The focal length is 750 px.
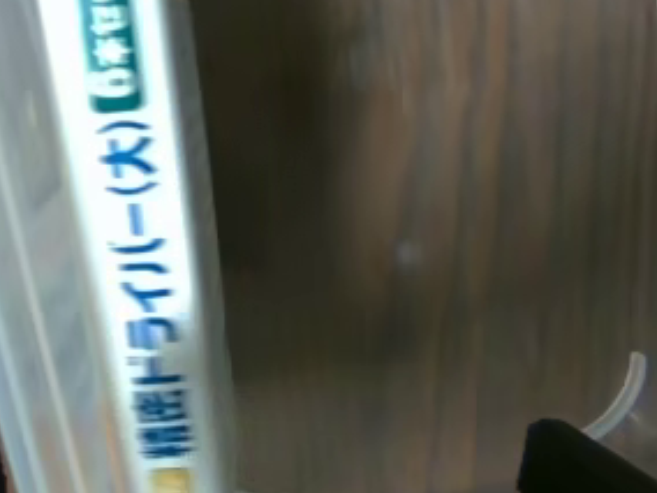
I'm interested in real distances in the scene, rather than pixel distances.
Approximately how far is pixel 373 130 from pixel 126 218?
10.9 centimetres

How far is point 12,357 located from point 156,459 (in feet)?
0.32

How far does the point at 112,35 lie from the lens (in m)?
0.11

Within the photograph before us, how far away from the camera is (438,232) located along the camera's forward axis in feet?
0.74

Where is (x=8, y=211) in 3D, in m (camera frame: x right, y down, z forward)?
(-0.089, -0.010, 0.199)

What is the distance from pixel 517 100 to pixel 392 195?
45 millimetres

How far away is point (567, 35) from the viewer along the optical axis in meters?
0.22

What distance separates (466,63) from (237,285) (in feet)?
0.30

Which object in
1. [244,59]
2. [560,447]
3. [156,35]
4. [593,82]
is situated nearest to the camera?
[560,447]

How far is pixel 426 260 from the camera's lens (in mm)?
229

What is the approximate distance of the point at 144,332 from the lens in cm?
12.6

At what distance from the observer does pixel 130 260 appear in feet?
0.40

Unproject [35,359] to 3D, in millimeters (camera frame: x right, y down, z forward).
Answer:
(-85, 33, 212)

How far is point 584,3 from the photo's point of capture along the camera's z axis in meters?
0.22

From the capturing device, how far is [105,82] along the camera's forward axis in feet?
0.37

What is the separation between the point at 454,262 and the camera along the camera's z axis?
231mm

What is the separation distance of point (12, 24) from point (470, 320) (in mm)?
158

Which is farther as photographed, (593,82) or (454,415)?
(454,415)

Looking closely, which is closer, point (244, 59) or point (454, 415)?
point (244, 59)

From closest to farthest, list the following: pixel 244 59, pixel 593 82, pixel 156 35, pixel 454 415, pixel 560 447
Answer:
pixel 560 447, pixel 156 35, pixel 244 59, pixel 593 82, pixel 454 415

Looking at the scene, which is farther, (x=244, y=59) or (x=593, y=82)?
(x=593, y=82)

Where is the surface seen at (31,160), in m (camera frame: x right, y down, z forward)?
(-0.081, -0.023, 0.196)

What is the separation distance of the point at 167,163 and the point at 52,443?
13.7cm
